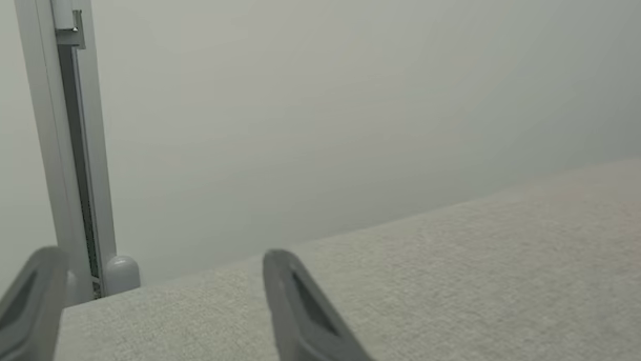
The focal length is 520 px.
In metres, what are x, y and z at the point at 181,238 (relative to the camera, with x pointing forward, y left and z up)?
(0.585, 0.161, -0.067)

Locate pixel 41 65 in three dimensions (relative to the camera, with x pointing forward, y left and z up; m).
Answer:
(0.439, 0.254, 0.110)

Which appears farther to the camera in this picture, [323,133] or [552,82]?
[552,82]

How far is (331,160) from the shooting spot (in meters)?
0.672

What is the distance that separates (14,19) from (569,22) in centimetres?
72.0

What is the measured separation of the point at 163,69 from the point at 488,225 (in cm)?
32.9

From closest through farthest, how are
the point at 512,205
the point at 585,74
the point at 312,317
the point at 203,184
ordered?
the point at 312,317 < the point at 512,205 < the point at 203,184 < the point at 585,74

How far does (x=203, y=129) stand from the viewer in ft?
1.829

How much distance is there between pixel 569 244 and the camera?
13.63 inches

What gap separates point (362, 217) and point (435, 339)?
49.3cm

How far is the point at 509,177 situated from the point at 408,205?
18.6 cm

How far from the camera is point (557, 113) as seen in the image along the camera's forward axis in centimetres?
87.5

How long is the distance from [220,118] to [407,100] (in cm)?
25.6

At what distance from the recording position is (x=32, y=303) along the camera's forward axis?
0.074m

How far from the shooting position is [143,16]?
1.587 ft

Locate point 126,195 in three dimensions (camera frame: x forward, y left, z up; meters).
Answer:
(0.530, 0.207, -0.014)

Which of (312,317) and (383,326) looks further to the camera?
(383,326)

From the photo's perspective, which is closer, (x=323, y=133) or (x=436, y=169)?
(x=323, y=133)

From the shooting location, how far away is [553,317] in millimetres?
264

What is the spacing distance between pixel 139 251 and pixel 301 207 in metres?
0.214

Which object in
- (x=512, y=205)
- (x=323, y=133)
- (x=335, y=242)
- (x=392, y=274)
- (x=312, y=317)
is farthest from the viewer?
(x=323, y=133)

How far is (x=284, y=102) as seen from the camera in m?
0.605

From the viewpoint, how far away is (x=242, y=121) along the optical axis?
22.91 inches
